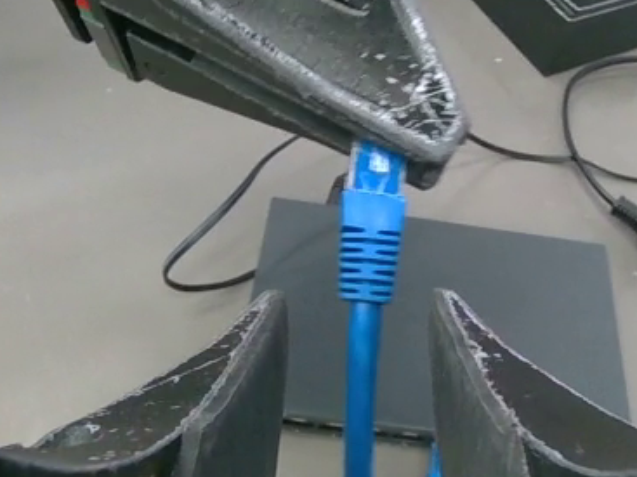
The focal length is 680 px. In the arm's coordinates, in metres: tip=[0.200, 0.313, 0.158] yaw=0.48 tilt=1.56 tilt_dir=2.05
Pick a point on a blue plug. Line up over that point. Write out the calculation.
Blue plug: pixel (374, 210)
Spot straight below the gripper: (359, 307)
Error right in the image ≈ 0.000 m
Error up in the image ≈ 0.009 m
Image right, in the arm's axes = (cos(yaw), sin(yaw)) = (cos(0.48), sin(0.48)) = (0.887, 0.462)
Image up, in the arm's axes = (-sin(yaw), cos(yaw)) = (-0.462, 0.887)
Move = error right × image right + error up × image up = 0.000 × (0.887, 0.462) + 0.009 × (-0.462, 0.887) = (-0.004, 0.008) m
Target = tip + move = (0.200, 0.313) + (-0.004, 0.008) = (0.196, 0.321) m
Length of the move = √((-0.004)² + 0.008²) = 0.009 m
Lined up before the move (within 0.02 m)? 0.009 < 0.02, so yes
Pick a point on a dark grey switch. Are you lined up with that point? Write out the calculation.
Dark grey switch: pixel (502, 297)
Spot straight below the gripper: (359, 307)
Error right in the image ≈ 0.077 m
Error up in the image ≈ 0.081 m
Image right, in the arm's axes = (cos(yaw), sin(yaw)) = (cos(0.48), sin(0.48)) = (0.887, 0.462)
Image up, in the arm's axes = (-sin(yaw), cos(yaw)) = (-0.462, 0.887)
Move = error right × image right + error up × image up = 0.077 × (0.887, 0.462) + 0.081 × (-0.462, 0.887) = (0.031, 0.107) m
Target = tip + move = (0.200, 0.313) + (0.031, 0.107) = (0.231, 0.420) m
Length of the move = √(0.031² + 0.107²) = 0.111 m
Lined up (within 0.02 m)? 0.111 ≥ 0.02, so no
